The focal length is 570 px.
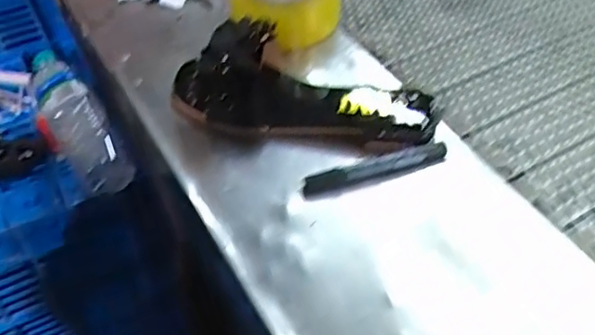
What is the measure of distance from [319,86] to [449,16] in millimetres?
246

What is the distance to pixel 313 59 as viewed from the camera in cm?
61.2

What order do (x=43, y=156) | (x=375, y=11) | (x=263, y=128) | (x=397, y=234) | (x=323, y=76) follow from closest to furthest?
(x=397, y=234) < (x=263, y=128) < (x=323, y=76) < (x=43, y=156) < (x=375, y=11)

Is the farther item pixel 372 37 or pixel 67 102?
pixel 372 37

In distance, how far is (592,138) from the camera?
581 mm

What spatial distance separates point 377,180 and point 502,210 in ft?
0.37

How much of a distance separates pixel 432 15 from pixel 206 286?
0.52m

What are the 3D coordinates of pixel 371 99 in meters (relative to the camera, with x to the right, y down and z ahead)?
(0.069, -0.063, 0.535)

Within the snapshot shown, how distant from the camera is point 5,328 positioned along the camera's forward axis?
0.72 m

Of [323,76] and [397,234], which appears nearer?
[397,234]

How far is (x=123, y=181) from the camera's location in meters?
0.62

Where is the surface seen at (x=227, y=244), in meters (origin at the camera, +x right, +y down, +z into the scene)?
(-0.057, 0.062, 0.464)

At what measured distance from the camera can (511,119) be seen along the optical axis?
59.8 centimetres

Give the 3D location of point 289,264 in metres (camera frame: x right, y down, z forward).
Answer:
(-0.006, 0.078, 0.459)

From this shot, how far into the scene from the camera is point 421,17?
0.73 m

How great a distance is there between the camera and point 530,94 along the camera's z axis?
0.62 meters

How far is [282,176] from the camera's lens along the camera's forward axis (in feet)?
1.68

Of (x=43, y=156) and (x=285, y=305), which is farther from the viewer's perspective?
(x=43, y=156)

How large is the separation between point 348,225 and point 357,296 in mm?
65

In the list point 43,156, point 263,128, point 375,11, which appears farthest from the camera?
point 375,11

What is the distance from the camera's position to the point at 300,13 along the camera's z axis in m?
0.59

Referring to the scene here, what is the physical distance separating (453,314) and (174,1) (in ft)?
1.60

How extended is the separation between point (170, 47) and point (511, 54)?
0.39 m
